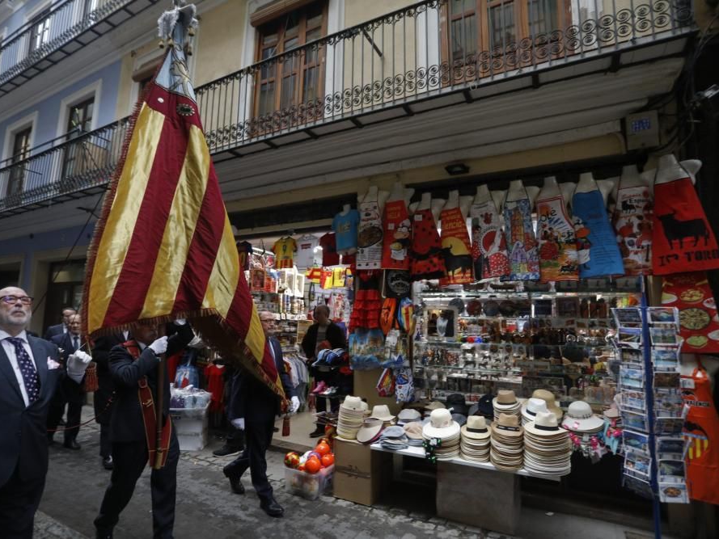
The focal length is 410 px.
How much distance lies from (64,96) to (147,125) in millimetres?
11602

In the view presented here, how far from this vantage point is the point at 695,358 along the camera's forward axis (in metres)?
4.05

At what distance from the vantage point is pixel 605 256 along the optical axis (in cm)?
449

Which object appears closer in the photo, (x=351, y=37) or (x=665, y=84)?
(x=665, y=84)

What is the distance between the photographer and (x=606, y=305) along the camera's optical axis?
4880 millimetres

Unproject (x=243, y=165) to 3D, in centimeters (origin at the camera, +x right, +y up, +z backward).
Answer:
(-199, 178, -695)

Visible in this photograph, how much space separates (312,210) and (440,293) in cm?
265

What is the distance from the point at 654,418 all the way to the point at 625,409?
0.22 m

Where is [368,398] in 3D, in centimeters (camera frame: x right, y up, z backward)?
(12, -187, -595)

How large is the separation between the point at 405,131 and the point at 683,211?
322cm

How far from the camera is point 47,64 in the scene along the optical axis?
10.9 m

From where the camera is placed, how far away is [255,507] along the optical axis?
4.45 metres

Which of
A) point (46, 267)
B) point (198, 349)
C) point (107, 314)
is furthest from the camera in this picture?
point (46, 267)

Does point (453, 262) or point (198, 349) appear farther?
point (198, 349)

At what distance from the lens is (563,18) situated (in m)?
5.24

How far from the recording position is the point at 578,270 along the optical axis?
4.63 m

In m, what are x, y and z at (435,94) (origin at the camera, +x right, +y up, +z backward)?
(0.88, 2.04, -4.80)

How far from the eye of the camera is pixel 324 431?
6.83 meters

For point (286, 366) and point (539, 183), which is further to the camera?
point (286, 366)

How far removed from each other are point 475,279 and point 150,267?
12.6 feet

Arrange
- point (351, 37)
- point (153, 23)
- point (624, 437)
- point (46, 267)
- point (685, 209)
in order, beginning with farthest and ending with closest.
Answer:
1. point (46, 267)
2. point (153, 23)
3. point (351, 37)
4. point (685, 209)
5. point (624, 437)

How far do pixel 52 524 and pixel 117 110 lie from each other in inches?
359

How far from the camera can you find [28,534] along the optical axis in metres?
2.73
